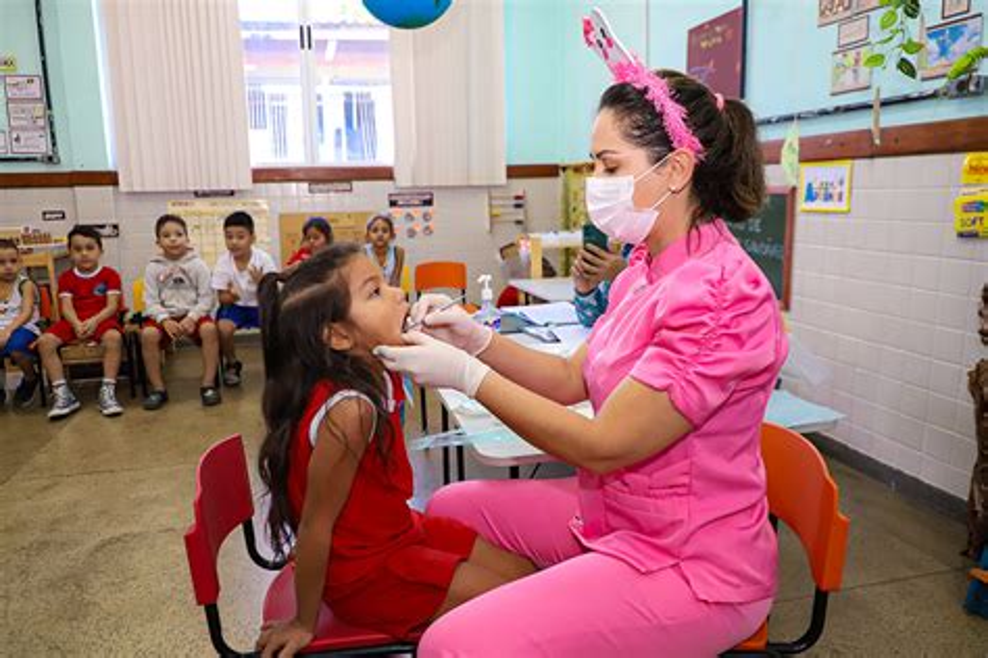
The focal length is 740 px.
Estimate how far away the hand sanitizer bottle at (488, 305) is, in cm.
262.9
